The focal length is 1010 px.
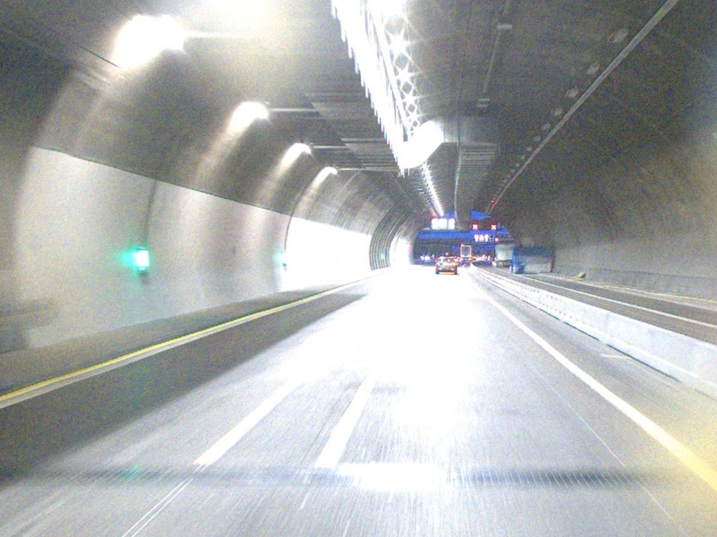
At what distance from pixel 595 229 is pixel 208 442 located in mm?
59350

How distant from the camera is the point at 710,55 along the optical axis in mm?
25729

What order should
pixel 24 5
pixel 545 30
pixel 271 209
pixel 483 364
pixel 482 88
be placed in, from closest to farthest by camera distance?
pixel 24 5, pixel 483 364, pixel 545 30, pixel 271 209, pixel 482 88

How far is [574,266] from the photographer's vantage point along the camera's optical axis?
77395 millimetres

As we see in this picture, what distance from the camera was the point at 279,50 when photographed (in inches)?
740

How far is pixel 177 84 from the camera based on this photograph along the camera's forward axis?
2002cm

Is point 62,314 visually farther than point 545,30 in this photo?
No

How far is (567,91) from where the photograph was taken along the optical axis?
3831 centimetres

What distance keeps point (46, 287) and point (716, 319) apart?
17.0 m

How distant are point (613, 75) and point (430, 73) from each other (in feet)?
22.0

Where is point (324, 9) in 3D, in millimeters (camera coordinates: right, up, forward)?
(-522, 3870, 15804)

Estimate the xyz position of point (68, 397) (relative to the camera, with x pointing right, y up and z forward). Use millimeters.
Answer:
(-3198, -1356, 11534)

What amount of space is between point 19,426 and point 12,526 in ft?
12.0

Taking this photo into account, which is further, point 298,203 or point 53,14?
point 298,203

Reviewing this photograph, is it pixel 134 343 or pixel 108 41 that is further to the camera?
pixel 134 343

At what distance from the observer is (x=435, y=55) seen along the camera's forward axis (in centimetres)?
3281

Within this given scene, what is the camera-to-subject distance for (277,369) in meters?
14.3

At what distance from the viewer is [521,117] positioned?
47.5 meters

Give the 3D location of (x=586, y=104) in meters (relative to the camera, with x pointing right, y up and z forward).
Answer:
(9.07, 6.20, 39.30)

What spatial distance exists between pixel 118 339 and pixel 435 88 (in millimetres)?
23564

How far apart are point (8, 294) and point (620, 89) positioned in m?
24.3

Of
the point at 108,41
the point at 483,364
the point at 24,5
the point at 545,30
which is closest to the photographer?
the point at 24,5

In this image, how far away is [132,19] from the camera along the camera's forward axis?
16121mm
